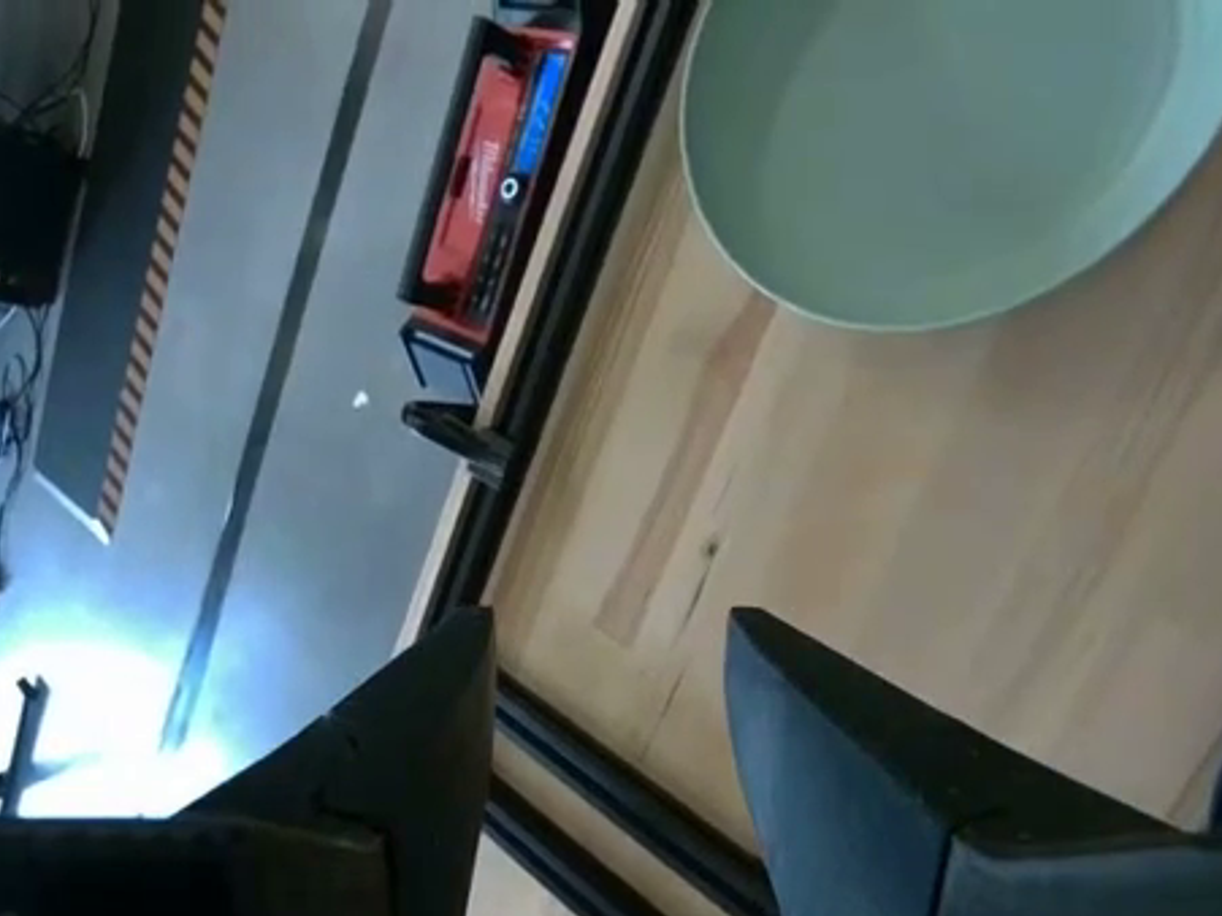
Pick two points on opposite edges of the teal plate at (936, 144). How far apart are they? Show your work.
True span ~ 18.3 cm
Edge pixels: (686, 165), (1196, 165)
Span in the image = 1196 - 686 = 510 px
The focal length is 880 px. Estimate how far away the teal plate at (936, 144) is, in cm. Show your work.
Depth = focal length * true span / span in the image = 880 * 18.3 / 510 = 31.6 cm
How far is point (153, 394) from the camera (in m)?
2.338
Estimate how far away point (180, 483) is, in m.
2.261
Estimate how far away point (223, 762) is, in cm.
216.1
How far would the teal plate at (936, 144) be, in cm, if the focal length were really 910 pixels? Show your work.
Depth = focal length * true span / span in the image = 910 * 18.3 / 510 = 32.7 cm
